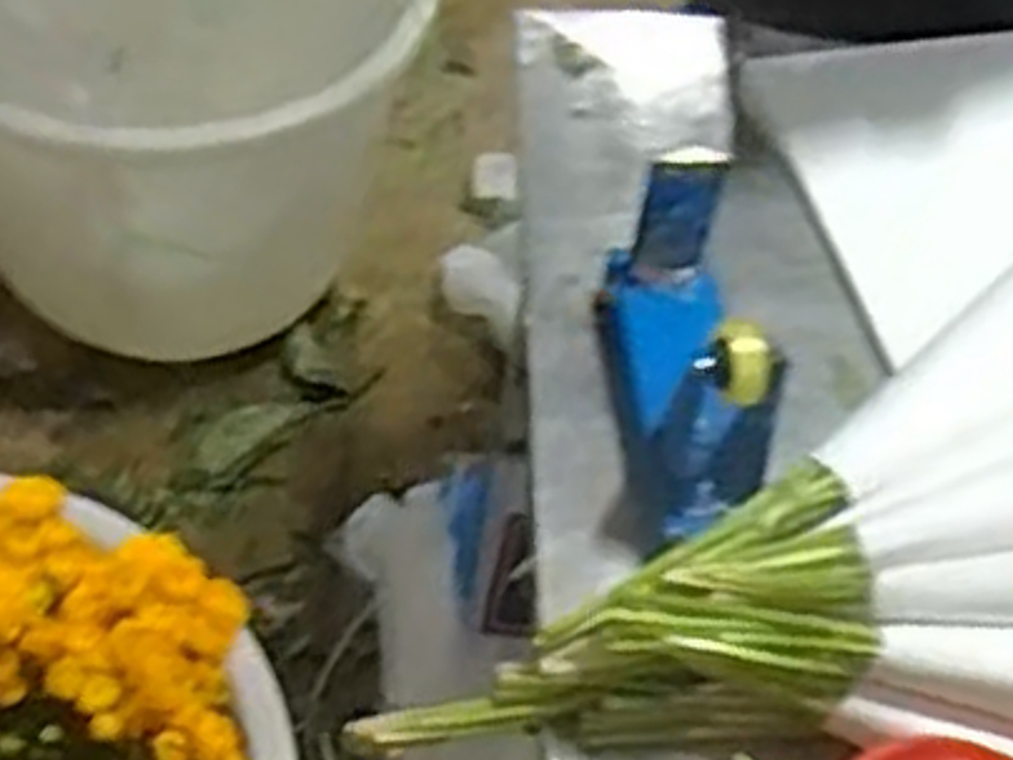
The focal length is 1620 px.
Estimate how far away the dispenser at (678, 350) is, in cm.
85.5
